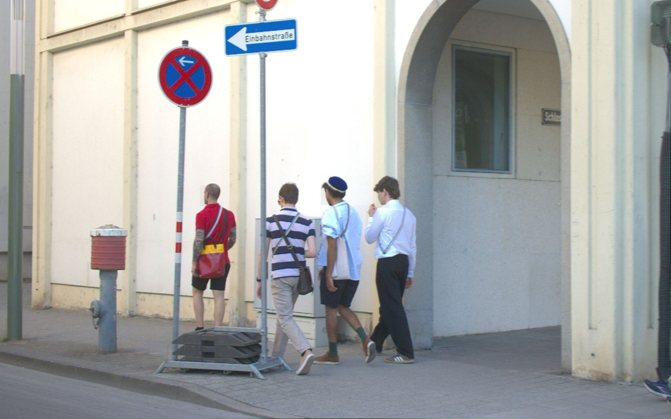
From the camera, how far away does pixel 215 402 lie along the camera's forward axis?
10.2 metres

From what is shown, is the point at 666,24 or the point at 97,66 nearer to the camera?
the point at 666,24

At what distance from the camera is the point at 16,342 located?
14600 millimetres

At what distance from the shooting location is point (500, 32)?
1407 centimetres

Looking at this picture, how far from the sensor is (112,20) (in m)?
18.0

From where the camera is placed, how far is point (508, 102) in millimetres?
14634

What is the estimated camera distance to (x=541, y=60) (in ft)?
47.6

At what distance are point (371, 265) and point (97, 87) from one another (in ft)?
27.2

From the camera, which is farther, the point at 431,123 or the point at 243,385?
the point at 431,123

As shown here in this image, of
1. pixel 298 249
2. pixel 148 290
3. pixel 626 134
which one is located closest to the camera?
pixel 626 134

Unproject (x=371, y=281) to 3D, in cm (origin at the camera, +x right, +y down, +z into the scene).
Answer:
(36, 73, 1150)

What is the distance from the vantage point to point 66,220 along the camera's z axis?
19210 mm

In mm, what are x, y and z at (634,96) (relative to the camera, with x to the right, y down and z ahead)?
(2582, -929, 10255)

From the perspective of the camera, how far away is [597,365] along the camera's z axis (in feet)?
34.3

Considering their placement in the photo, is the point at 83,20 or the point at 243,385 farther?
the point at 83,20

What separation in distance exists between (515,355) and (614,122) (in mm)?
3013

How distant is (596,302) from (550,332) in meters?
3.71

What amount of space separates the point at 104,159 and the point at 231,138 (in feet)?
11.4

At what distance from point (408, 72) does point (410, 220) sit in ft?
5.93

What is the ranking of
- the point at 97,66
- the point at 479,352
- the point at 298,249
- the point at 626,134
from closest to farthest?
the point at 626,134, the point at 298,249, the point at 479,352, the point at 97,66

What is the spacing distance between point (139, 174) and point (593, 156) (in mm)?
8289

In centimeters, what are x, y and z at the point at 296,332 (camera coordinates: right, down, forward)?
(-36, 122, 1154)

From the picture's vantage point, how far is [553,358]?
12078 mm
